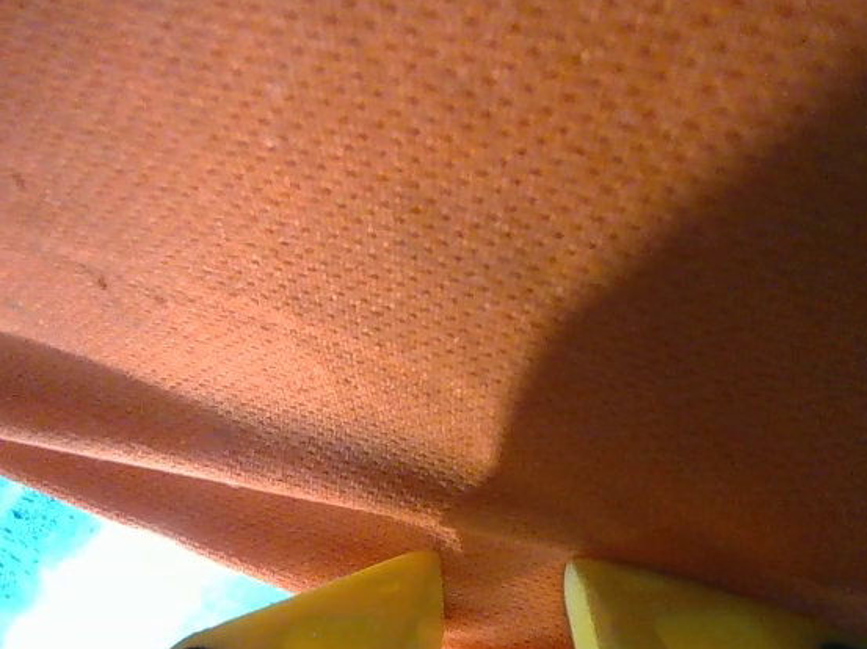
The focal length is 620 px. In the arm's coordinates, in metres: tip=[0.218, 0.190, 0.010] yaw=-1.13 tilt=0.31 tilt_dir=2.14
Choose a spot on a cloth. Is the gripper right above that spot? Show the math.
Cloth: pixel (513, 275)
Where the gripper would land: (513, 583)
Gap right in the image ≈ 0.001 m
Gap up in the image ≈ 0.051 m
Image right, in the arm's axes = (cos(yaw), sin(yaw)) = (cos(-1.13), sin(-1.13)) = (0.427, -0.904)
Image up, in the arm's axes = (-sin(yaw), cos(yaw)) = (0.904, 0.427)
Move = gap right × image right + gap up × image up = 0.001 × (0.427, -0.904) + 0.051 × (0.904, 0.427) = (0.047, 0.021) m
Target = tip + move = (0.218, 0.190) + (0.047, 0.021) = (0.265, 0.211) m
Distance to move = √(0.047² + 0.021²) = 0.051 m
Lined up (within 0.02 m)? 0.051 ≥ 0.02, so no
